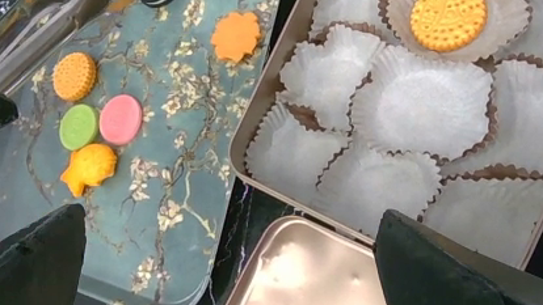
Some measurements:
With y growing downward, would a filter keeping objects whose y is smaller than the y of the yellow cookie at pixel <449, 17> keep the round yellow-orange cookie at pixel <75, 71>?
no
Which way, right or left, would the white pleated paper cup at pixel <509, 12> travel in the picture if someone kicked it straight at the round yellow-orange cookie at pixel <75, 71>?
left
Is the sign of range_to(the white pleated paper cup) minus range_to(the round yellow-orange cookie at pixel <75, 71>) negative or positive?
negative
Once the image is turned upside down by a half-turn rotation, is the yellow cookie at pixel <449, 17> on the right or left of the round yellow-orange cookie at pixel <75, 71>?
left
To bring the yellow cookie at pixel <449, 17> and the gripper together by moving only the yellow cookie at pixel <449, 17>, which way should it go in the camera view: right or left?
left
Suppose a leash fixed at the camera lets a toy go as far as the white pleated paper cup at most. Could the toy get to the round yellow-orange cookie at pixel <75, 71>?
no
